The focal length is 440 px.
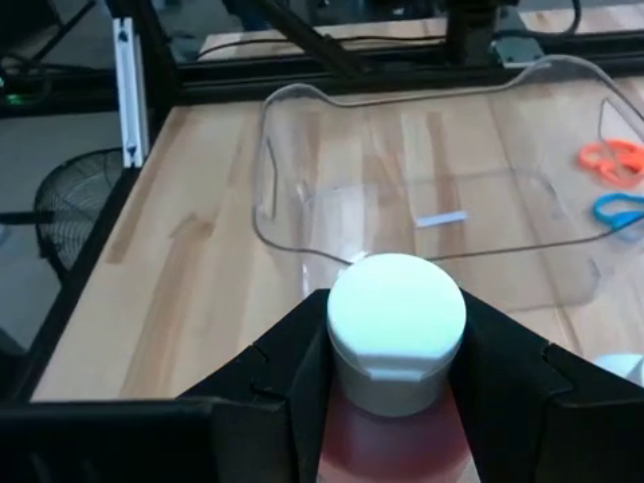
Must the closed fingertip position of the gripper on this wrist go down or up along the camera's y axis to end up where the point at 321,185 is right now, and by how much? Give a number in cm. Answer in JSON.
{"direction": "up", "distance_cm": 7.1}

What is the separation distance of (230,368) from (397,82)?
488 mm

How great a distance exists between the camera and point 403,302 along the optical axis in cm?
9.1

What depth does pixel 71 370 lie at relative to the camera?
32.6cm

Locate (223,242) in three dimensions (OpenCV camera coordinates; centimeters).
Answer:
(-8.5, 0.1, 38.8)

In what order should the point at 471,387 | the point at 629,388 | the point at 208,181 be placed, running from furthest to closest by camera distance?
the point at 208,181 → the point at 471,387 → the point at 629,388

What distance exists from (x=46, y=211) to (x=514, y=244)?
108.2 centimetres

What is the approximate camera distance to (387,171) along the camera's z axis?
1.380 ft

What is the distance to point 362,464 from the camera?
0.316ft

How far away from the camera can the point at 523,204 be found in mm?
371

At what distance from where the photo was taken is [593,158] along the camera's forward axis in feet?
1.281

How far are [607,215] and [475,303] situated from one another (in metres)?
0.327

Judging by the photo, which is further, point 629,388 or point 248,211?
point 248,211

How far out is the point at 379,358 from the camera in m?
0.083

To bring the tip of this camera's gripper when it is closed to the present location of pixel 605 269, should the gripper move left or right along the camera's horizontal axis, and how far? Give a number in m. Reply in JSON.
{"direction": "right", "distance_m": 0.168}

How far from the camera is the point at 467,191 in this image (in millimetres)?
389

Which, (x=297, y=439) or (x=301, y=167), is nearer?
(x=297, y=439)

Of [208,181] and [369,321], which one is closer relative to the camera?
[369,321]

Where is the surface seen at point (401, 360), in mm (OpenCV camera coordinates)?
(15, 23, 83)

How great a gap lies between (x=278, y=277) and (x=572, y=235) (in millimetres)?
242

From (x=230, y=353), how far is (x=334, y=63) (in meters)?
0.338

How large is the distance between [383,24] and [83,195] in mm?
780

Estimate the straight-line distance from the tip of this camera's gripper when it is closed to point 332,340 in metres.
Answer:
0.026

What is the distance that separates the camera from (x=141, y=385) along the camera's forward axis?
0.311m

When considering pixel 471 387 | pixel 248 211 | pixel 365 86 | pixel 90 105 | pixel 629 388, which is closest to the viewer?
pixel 629 388

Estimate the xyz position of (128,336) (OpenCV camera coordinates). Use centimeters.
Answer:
(-14.5, 7.1, 33.9)

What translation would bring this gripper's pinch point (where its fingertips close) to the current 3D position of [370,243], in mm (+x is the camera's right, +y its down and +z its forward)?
(23, -17, 258)
